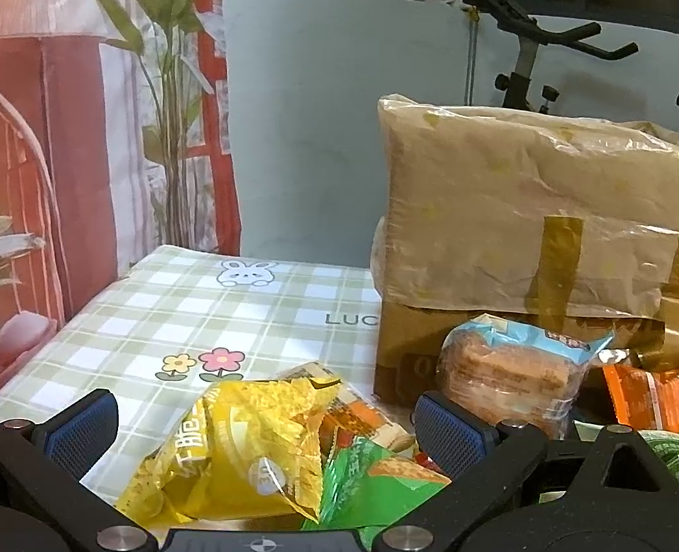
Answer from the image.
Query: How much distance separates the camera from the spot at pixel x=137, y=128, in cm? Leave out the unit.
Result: 61
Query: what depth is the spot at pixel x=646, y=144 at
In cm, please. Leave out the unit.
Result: 26
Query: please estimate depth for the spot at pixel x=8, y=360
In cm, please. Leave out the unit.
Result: 42
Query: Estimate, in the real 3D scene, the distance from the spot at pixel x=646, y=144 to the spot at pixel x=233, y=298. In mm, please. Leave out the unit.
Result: 437
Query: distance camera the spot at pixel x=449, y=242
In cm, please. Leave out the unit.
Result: 31
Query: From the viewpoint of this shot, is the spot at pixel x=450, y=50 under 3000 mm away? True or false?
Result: true
